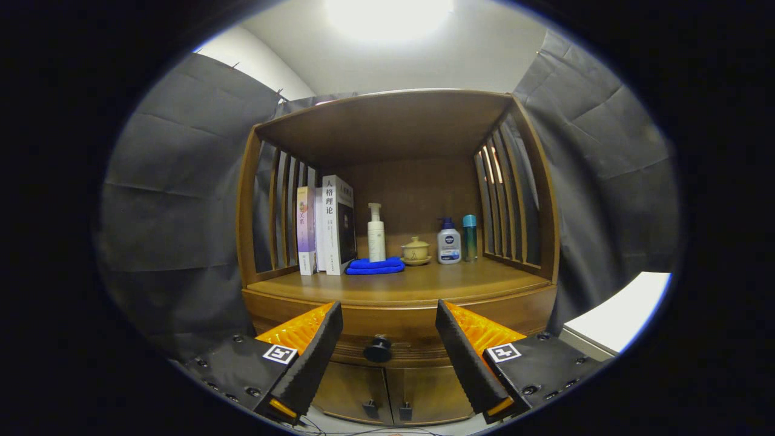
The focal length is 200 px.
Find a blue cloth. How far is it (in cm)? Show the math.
Location: (391, 265)
Edge pixels: (348, 267), (404, 264)
Apparent span = sqrt((404 - 348)^2 + (267 - 264)^2) = 56 px
Actual span: about 13.1 cm
Depth = focal length * actual span / apparent span = 200 * 13.1 / 56 = 46.8 cm
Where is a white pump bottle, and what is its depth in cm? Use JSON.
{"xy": [375, 224], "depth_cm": 51.0}
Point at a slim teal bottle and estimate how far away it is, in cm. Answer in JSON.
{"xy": [469, 220], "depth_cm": 48.9}
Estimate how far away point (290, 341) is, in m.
0.081
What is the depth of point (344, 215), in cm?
50.8
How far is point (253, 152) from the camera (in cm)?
31.5
